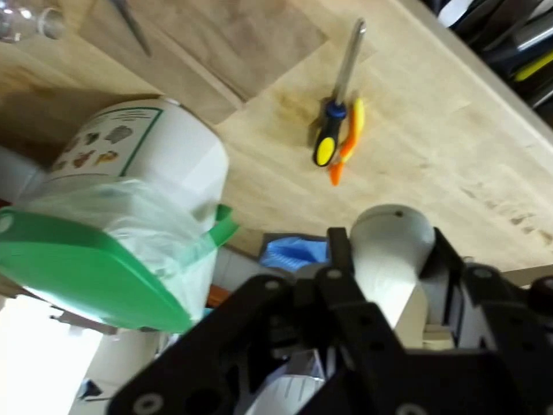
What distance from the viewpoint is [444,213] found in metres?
0.56

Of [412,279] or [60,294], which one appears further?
[60,294]

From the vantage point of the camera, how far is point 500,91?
373 millimetres

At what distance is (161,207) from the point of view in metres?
0.43

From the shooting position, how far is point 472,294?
4.43 inches

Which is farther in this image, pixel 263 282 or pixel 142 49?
pixel 142 49

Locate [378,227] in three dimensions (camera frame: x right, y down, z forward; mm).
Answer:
(33, 7, 136)

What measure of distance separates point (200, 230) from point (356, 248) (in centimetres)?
32.7

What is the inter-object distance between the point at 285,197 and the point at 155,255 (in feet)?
0.90

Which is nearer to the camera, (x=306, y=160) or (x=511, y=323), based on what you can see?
(x=511, y=323)

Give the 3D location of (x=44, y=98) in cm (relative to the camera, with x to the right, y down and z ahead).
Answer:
(-29.3, -13.9, 55.8)

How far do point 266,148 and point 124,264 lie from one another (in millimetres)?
235

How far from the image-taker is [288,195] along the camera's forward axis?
62.5 cm

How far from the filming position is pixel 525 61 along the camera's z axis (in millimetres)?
482

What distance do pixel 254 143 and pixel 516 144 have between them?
294 mm

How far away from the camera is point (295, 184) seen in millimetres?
593

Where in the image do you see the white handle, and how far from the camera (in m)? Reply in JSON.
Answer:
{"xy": [392, 242], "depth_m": 0.134}

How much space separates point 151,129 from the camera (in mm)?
475
